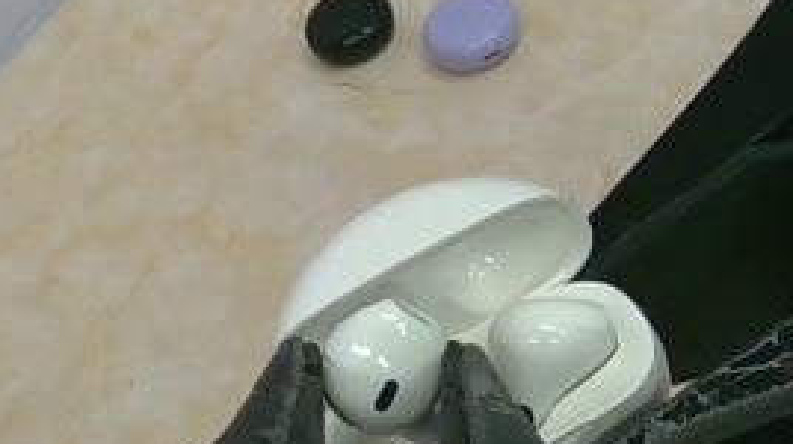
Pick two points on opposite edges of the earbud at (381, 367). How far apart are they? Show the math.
True size ≈ 1.7 cm
Endpoints: (372, 433), (391, 301)
Size in the image = √((391 − 372)² + (433 − 301)²) = 133 px
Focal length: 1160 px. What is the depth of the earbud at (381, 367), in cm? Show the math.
Distance = focal length × true size / size in the image = 1160 × 1.7 / 133 = 14.8 cm
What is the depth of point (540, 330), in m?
0.150
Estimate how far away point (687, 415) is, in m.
0.145
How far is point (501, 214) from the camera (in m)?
0.152
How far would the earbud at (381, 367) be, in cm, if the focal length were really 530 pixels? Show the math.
Distance = focal length × true size / size in the image = 530 × 1.7 / 133 = 6.8 cm
